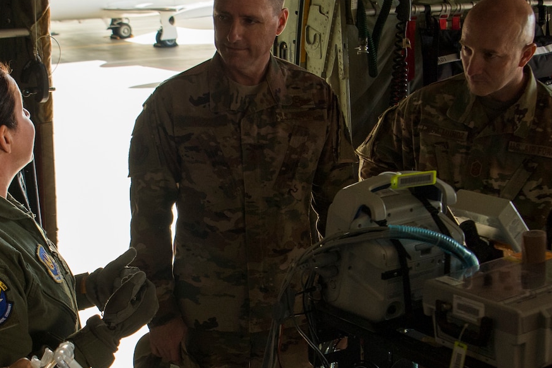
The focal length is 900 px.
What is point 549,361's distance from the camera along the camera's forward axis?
184 cm

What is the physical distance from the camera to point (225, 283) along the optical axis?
3319 mm

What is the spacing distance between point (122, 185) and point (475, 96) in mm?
4873

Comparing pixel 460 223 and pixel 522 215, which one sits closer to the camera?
pixel 460 223

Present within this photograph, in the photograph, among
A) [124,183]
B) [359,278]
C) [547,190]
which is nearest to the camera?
[359,278]

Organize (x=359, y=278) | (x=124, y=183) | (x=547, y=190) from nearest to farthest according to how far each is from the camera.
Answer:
(x=359, y=278)
(x=547, y=190)
(x=124, y=183)

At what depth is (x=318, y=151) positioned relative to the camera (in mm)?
3312

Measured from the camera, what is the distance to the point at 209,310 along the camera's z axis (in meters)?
3.32

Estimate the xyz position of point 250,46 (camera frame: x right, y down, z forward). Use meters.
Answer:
(-0.08, -0.47, 3.16)

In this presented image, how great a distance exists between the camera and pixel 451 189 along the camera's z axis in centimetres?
234

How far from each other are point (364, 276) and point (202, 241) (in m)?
1.24

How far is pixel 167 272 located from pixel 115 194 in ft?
14.2

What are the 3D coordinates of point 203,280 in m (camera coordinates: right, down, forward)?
(-0.26, 0.35, 3.32)

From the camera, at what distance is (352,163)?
340cm

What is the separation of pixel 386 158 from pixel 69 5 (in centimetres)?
1032

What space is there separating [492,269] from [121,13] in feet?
39.9

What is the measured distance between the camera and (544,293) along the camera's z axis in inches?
73.6

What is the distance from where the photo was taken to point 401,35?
493cm

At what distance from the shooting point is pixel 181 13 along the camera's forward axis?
1368cm

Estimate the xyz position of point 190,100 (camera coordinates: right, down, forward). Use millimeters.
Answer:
(-292, -286, 3230)

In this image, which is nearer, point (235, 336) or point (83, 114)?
point (235, 336)

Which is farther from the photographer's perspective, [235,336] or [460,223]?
[235,336]

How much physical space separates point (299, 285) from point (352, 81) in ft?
7.31
